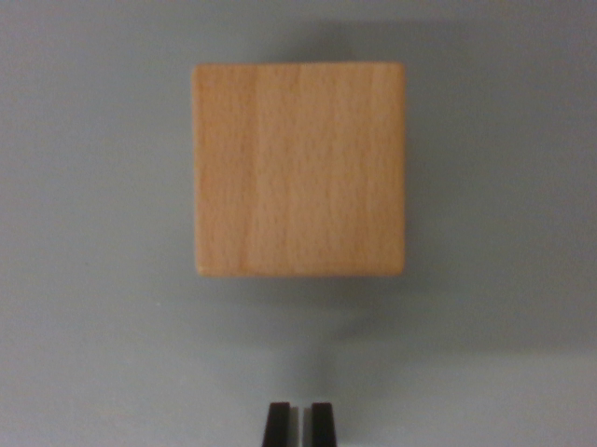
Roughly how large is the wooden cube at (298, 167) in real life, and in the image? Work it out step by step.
True span ≈ 4.3 cm
Endpoints: (298, 63), (300, 274)
Apparent span = √((300 − 298)² + (274 − 63)²) = 211 px
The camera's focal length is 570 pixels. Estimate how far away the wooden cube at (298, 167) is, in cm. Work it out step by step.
Depth = focal length × true span / apparent span = 570 × 4.3 / 211 = 11.6 cm
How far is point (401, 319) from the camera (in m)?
0.162
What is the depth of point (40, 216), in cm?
16.2
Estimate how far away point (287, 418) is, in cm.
13.7
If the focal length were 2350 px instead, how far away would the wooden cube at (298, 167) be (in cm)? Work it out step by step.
Depth = focal length × true span / apparent span = 2350 × 4.3 / 211 = 47.9 cm
